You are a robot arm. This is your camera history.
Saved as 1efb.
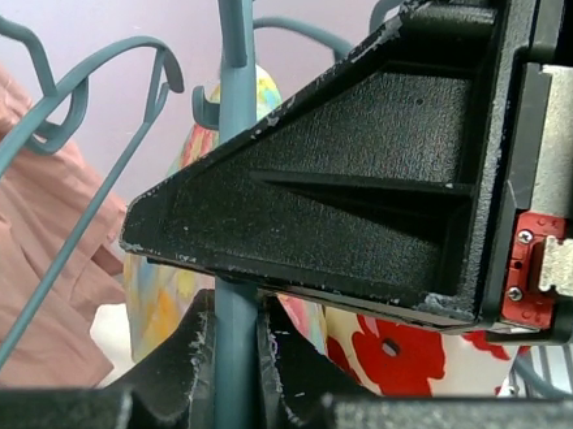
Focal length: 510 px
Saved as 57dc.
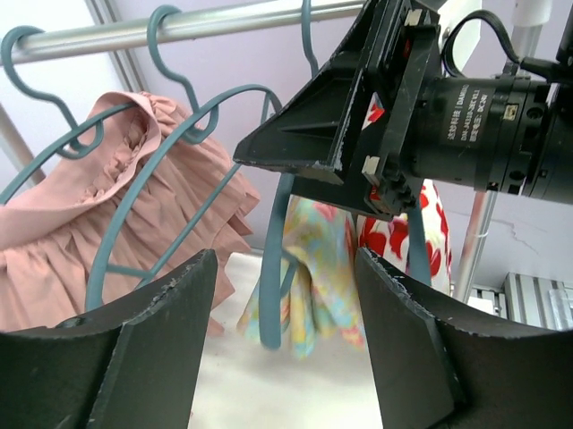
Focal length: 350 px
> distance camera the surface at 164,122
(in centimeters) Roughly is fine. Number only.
42
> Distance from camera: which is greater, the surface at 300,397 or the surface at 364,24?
surface at 300,397
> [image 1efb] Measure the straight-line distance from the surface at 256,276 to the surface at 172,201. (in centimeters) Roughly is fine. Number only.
3
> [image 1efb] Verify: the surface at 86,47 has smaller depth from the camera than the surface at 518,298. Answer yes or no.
no
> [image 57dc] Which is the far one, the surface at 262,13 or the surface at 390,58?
surface at 262,13
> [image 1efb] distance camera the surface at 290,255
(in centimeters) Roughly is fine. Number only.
11
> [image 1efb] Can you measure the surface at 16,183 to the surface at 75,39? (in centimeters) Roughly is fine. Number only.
26
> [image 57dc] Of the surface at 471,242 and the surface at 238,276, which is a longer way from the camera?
surface at 238,276
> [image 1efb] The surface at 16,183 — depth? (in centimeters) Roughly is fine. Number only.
35
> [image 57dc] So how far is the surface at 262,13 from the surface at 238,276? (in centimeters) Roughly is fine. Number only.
58
